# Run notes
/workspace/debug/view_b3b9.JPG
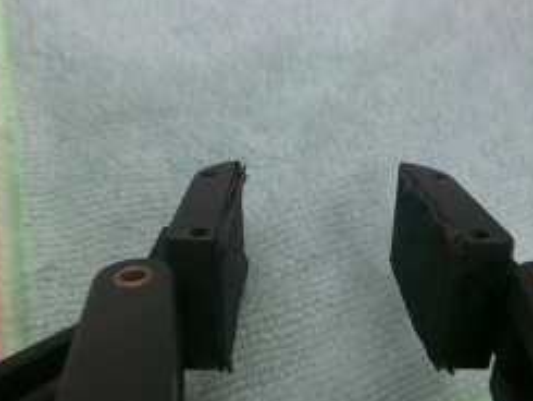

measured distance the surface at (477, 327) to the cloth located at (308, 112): 86 mm.
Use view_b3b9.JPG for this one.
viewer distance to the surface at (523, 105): 157 mm.
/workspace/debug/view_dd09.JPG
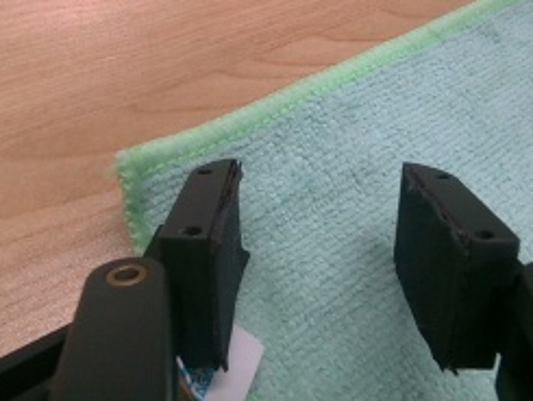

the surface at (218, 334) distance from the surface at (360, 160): 64 mm.
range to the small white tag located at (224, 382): 85 mm.
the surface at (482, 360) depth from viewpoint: 75 mm.
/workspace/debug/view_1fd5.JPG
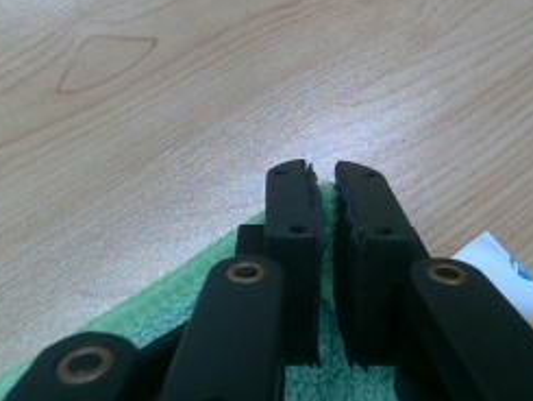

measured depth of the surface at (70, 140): 128 mm.
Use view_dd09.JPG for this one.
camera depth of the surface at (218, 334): 77 mm.
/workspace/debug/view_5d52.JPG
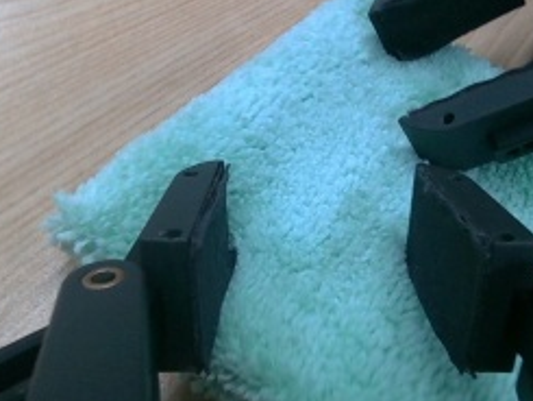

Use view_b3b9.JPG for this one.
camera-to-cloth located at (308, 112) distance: 143 mm.
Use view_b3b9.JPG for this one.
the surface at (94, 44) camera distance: 143 mm.
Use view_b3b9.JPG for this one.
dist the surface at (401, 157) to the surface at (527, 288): 77 mm.
